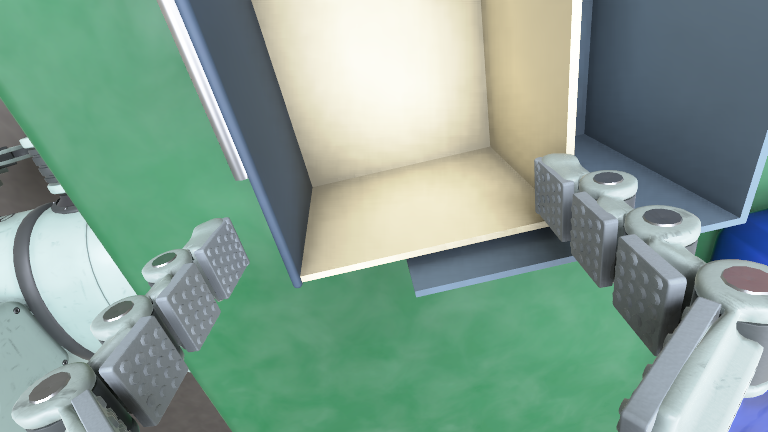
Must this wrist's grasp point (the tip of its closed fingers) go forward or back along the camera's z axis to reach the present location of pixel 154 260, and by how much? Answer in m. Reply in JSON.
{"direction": "back", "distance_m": 0.023}

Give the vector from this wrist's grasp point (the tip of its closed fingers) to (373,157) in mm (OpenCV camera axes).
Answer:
(-5, -33, 78)

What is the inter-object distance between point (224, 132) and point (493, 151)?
0.146m

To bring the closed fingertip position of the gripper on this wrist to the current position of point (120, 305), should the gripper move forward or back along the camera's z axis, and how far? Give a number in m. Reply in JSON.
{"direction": "back", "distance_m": 0.043}

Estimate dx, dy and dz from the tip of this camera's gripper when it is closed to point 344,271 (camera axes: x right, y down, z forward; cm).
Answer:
(-1.5, 2.4, 0.8)

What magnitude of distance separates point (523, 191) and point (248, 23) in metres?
0.144

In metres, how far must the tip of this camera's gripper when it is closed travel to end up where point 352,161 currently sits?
0.085

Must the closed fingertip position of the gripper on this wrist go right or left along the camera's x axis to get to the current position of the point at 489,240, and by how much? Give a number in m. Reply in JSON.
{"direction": "right", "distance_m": 0.046}

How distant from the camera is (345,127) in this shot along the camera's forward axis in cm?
21.7

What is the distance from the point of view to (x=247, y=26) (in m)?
0.164

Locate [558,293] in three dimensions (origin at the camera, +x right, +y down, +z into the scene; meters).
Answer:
(0.140, 0.062, 0.308)

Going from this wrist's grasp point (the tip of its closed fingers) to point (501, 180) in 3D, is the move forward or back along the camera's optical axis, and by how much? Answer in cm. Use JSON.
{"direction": "forward", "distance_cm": 4.3}

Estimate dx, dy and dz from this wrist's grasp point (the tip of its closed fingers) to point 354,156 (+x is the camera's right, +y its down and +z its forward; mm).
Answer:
(-17, -34, 76)

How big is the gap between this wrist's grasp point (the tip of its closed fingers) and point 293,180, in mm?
58

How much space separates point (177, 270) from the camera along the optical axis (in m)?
0.123

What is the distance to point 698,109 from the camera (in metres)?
0.154

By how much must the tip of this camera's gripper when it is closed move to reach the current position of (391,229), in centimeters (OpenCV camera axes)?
(0.4, 0.7, 2.4)

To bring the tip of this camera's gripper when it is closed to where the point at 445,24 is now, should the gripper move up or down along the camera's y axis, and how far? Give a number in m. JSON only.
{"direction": "up", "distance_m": 0.097}

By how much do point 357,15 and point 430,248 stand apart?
12.2cm

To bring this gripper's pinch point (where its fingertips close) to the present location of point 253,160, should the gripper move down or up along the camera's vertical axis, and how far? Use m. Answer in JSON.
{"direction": "up", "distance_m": 0.018}
